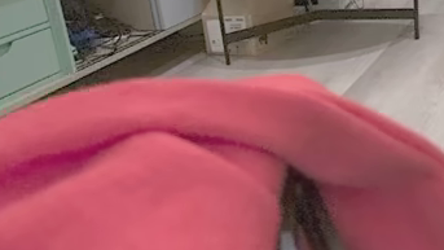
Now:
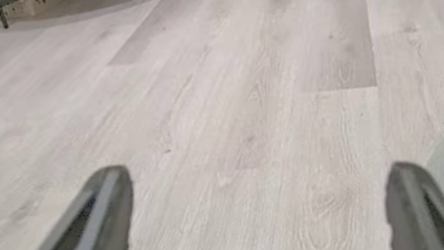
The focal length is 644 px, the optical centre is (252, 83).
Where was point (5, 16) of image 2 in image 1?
[229, 53]
